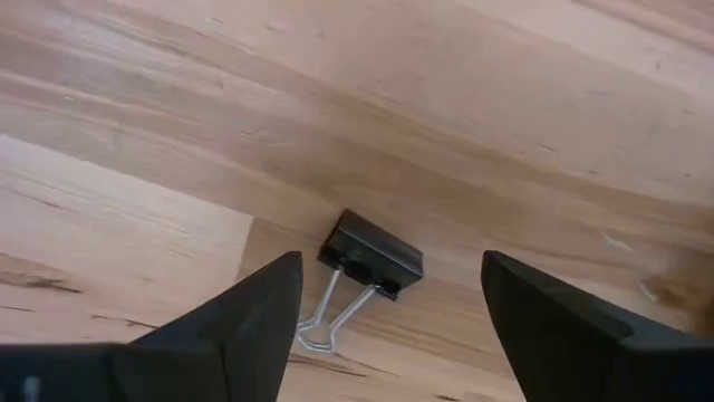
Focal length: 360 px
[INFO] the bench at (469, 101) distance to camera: 12.0 cm
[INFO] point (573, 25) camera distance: 11.4 cm
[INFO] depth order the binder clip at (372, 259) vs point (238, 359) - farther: the binder clip at (372, 259)
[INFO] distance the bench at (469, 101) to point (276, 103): 6.4 cm
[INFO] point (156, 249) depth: 13.3 cm
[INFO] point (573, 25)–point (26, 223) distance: 20.1 cm
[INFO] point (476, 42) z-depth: 11.5 cm
